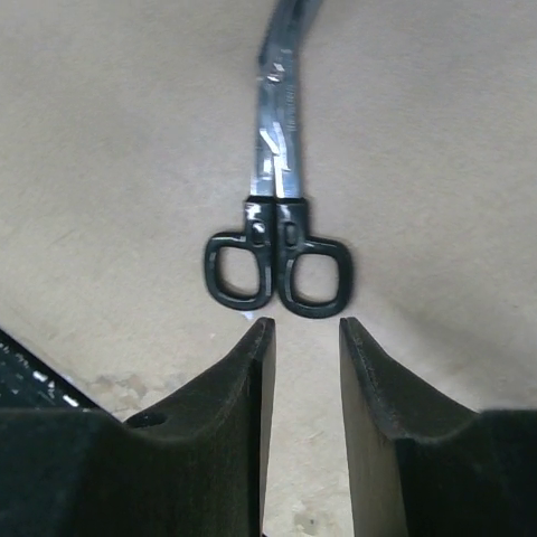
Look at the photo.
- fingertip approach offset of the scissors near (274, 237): 5.1 cm
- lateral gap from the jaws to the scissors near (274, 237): Left: 1.3 cm
